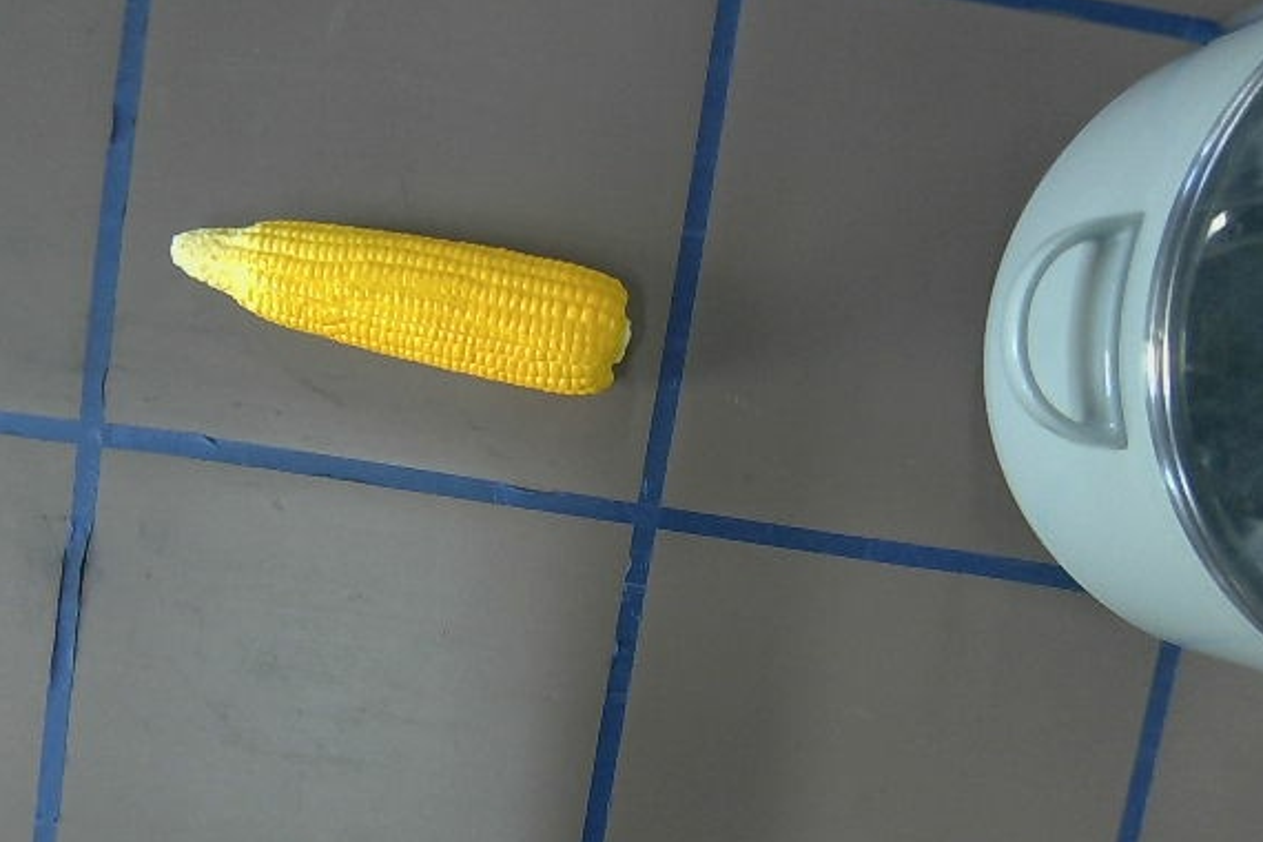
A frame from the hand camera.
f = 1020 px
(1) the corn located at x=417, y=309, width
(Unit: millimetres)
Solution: ~47 millimetres.
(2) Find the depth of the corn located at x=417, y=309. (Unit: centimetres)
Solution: ~38.9 centimetres.
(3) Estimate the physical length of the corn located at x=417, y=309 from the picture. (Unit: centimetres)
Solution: ~18.4 centimetres.
